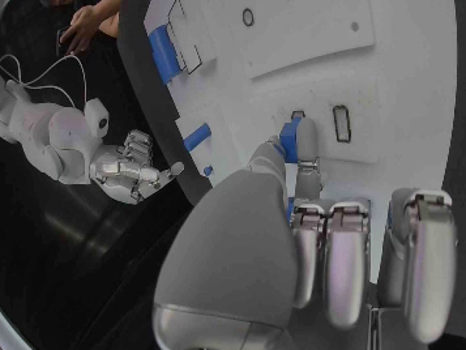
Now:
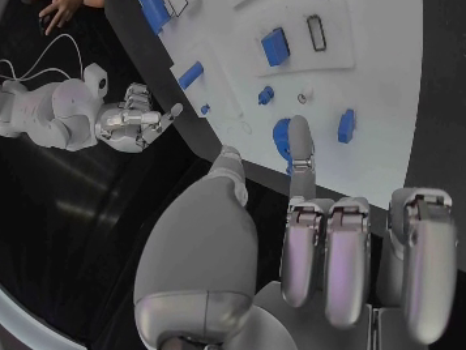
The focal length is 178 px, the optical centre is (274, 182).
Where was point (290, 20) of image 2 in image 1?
[314, 105]
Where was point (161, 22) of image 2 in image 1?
[171, 74]
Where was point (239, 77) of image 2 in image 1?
[249, 150]
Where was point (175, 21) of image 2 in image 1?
[186, 77]
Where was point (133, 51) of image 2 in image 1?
[141, 92]
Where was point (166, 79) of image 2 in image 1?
[171, 129]
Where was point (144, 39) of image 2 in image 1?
[152, 84]
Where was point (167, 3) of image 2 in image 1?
[179, 56]
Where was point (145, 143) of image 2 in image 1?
[140, 196]
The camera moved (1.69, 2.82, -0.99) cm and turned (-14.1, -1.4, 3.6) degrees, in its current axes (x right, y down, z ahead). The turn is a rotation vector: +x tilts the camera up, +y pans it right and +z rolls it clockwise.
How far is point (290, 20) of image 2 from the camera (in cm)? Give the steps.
Match in image 1: (314, 105)
Lens distortion: too large to triangulate
Depth by eye ≈ 12.6 cm
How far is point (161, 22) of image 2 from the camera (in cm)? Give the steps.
Match in image 1: (171, 74)
Lens distortion: too large to triangulate
Depth by eye ≈ 19.0 cm
